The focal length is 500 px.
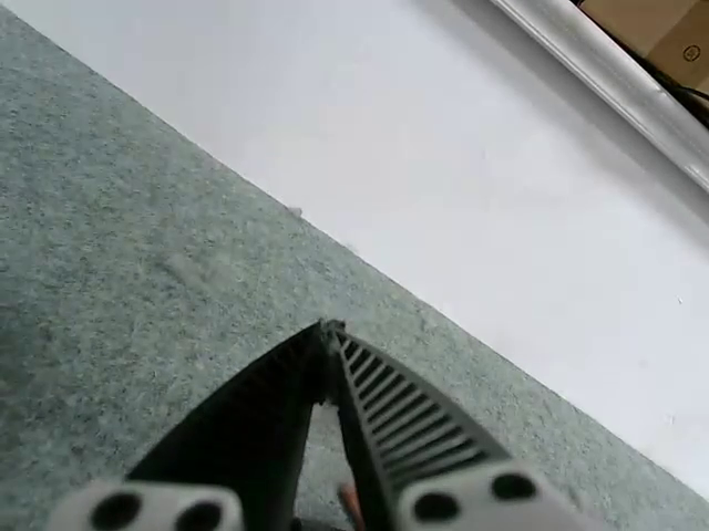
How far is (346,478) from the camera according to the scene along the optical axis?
277 mm

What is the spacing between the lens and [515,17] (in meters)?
0.37

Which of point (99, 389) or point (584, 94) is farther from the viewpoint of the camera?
point (584, 94)

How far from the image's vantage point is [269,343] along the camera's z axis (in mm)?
318

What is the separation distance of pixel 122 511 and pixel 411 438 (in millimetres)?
47

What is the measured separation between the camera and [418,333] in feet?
1.46

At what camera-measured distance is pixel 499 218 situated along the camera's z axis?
458 mm

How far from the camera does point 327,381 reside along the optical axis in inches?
4.91

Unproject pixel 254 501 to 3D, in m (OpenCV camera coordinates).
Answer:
(-0.016, 0.037, 0.078)

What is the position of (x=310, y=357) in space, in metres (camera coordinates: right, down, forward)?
(-0.011, 0.022, 0.121)

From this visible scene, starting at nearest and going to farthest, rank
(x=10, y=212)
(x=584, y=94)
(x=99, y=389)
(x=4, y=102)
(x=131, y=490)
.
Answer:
(x=131, y=490) → (x=99, y=389) → (x=10, y=212) → (x=4, y=102) → (x=584, y=94)

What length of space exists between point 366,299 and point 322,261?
50mm

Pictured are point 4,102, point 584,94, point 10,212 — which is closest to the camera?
point 10,212

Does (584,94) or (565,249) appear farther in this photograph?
(565,249)

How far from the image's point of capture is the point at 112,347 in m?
0.25

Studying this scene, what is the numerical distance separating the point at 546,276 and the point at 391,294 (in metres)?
0.15

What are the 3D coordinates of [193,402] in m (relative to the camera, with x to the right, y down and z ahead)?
(-0.082, 0.069, 0.252)

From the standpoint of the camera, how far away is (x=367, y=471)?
0.09 meters

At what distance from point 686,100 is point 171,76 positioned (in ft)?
1.43

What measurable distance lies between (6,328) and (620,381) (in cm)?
54.0

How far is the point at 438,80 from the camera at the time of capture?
1.344ft

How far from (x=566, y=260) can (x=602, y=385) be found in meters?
0.16

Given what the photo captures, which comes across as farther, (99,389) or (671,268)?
(671,268)
